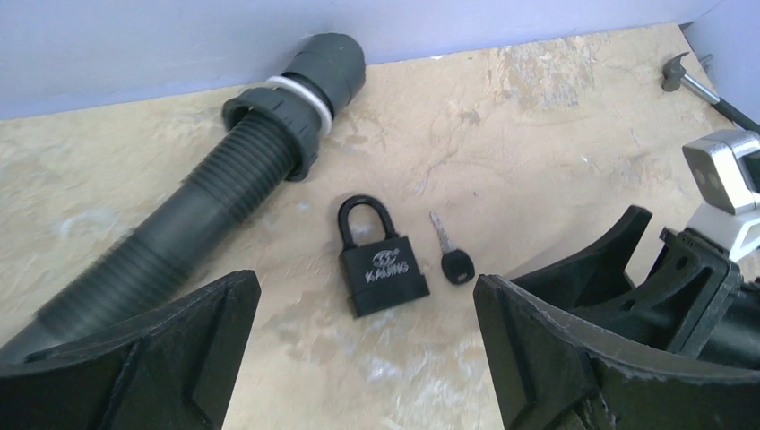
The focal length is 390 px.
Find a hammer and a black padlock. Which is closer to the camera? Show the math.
Hammer: pixel (674, 72), depth ≈ 47.8 cm
Black padlock: pixel (384, 277), depth ≈ 26.9 cm
Comparison: 26.9 < 47.8
Closer to the camera: black padlock
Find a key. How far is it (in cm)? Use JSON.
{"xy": [457, 266], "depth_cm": 31.4}
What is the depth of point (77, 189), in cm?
24.8
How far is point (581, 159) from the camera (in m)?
0.40
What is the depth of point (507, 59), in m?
0.41
